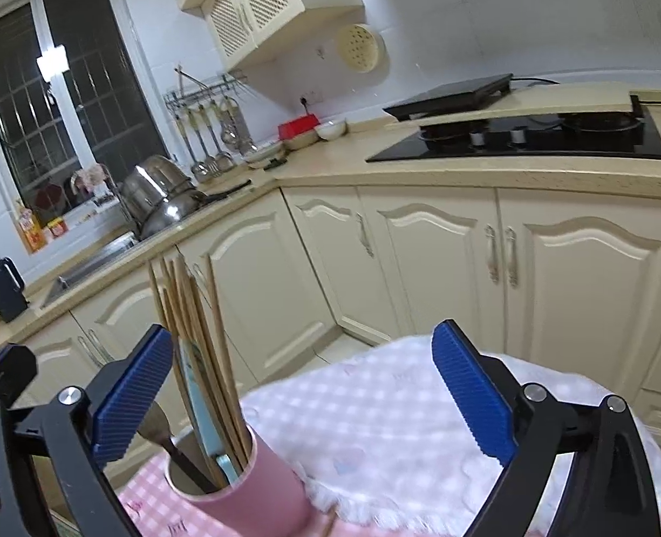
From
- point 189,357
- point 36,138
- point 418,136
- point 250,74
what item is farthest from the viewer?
point 250,74

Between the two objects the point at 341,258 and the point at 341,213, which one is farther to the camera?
the point at 341,258

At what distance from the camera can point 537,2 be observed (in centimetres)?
60.4

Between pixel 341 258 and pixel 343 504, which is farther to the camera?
pixel 341 258

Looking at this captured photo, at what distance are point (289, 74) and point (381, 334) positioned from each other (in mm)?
1418

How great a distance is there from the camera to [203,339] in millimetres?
232

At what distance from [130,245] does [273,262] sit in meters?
0.620

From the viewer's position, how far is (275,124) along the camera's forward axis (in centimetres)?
171.8

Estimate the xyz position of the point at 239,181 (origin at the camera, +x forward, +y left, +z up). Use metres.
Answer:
(1.345, 0.386, 0.369)

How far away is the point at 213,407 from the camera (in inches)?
8.82

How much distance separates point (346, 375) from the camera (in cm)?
38.2

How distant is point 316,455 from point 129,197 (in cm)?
124.2

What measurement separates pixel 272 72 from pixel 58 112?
119.8 centimetres

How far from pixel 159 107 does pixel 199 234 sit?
846 millimetres

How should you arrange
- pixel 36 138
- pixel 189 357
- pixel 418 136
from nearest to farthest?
pixel 189 357 < pixel 418 136 < pixel 36 138

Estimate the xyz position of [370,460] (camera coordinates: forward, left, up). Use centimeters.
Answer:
(27.3, -4.0, -17.9)

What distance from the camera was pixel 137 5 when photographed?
107.3cm

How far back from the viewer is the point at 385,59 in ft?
3.774

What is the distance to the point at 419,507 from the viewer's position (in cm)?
21.6

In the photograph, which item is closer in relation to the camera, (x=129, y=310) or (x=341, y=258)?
(x=129, y=310)

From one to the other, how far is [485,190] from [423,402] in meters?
0.448

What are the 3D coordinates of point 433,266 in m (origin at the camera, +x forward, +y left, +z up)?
(0.833, -0.264, 0.001)

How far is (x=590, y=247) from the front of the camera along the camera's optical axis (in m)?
0.466
